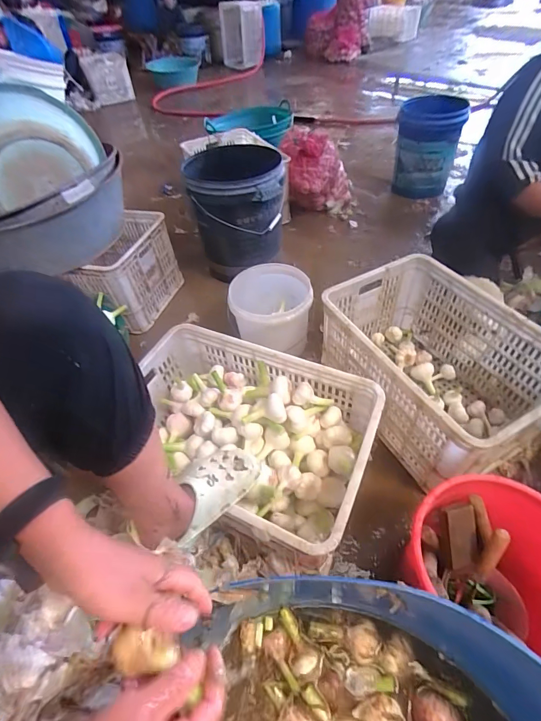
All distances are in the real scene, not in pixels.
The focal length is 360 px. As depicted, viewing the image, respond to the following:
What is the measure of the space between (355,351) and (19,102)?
111.2 cm

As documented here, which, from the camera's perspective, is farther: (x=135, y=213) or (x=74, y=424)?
(x=135, y=213)

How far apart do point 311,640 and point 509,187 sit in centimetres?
119.8

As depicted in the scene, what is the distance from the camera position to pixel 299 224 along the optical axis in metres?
1.802

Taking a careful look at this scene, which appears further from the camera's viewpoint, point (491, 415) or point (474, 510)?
point (491, 415)

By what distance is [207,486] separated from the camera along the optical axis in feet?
1.856

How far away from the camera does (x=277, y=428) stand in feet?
2.544

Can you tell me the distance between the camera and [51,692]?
33.6 cm

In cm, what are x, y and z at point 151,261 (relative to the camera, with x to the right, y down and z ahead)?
(-42.9, -35.8, 129.6)

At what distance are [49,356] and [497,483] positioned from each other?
2.366 ft

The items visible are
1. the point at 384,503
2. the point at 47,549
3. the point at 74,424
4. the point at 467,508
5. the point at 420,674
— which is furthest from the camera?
the point at 384,503

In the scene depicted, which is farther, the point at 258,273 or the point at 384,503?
the point at 258,273

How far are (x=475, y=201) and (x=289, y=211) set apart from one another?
2.855ft

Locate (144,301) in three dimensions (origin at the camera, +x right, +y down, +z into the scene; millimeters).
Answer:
(-457, -213, 1304)

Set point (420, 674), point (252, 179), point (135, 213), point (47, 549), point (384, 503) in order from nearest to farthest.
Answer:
point (47, 549)
point (420, 674)
point (384, 503)
point (252, 179)
point (135, 213)

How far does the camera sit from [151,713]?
258 mm

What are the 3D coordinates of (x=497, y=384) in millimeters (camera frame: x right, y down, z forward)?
(623, 66, 986)

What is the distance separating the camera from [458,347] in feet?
3.425

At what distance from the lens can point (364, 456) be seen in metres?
0.640

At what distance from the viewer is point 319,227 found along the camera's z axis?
5.727ft

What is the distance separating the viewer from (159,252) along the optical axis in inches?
52.48

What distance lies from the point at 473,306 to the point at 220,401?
70.3cm

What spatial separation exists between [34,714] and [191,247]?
177.4cm
